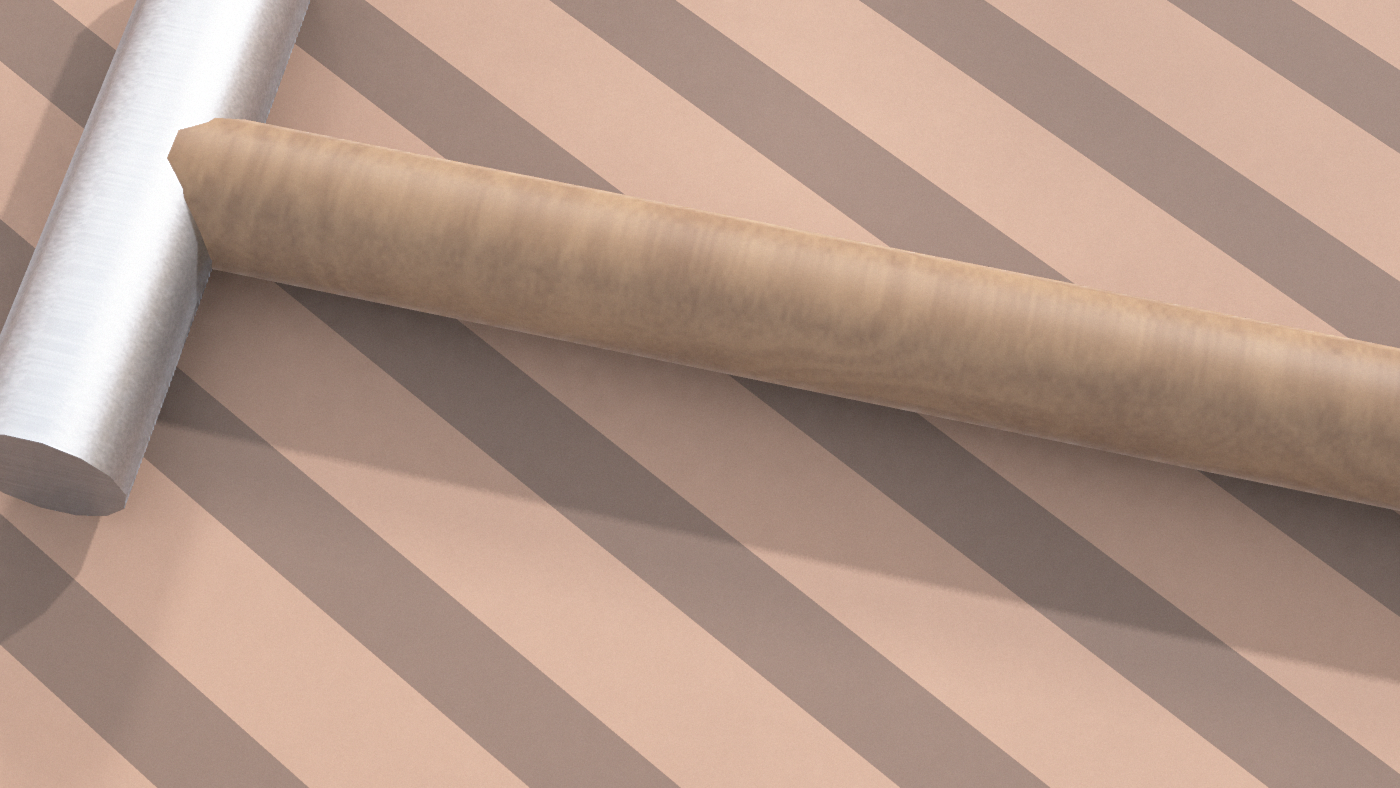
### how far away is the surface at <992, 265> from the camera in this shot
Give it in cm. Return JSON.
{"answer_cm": 39.9}

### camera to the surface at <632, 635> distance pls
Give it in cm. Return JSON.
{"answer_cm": 36.8}

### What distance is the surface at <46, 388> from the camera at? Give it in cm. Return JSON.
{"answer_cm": 35.6}

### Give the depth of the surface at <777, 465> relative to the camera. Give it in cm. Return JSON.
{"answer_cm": 38.2}

